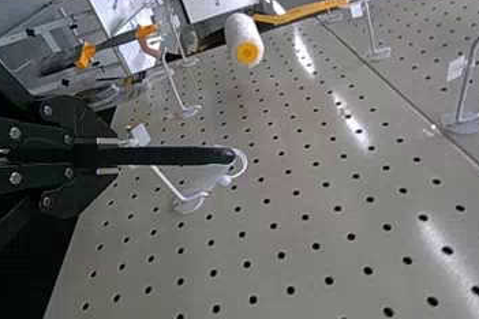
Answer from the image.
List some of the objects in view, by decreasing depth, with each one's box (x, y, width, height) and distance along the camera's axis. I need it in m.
- metal pegboard hook: [168, 7, 30, 61], 0.581 m
- orange black hand tool: [40, 25, 117, 51], 0.531 m
- metal pegboard hook: [162, 48, 40, 71], 0.446 m
- white paint roller: [225, 14, 40, 54], 0.338 m

